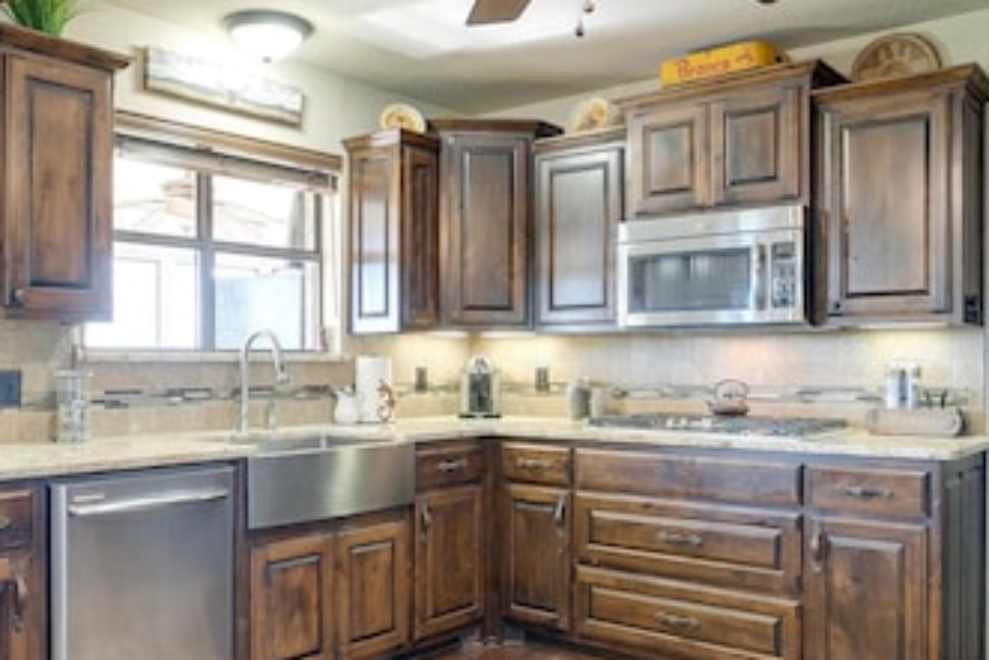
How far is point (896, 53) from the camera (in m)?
3.631
